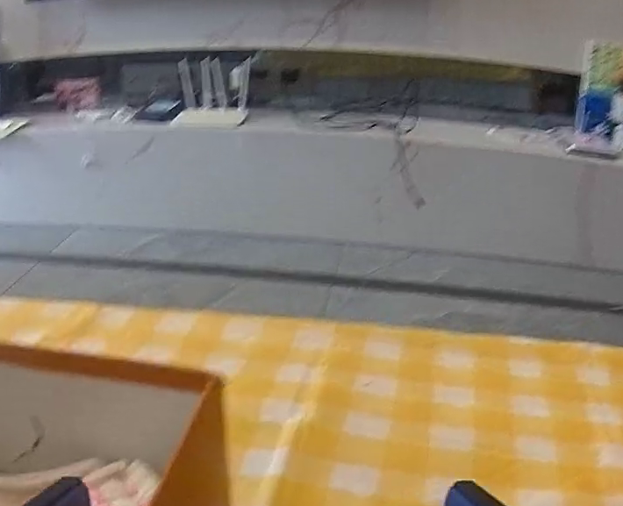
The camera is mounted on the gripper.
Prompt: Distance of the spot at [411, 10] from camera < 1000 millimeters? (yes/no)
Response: No

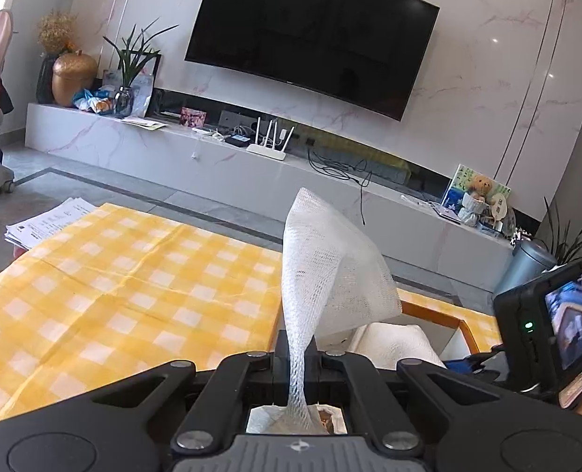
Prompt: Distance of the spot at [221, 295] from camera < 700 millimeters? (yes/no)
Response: Yes

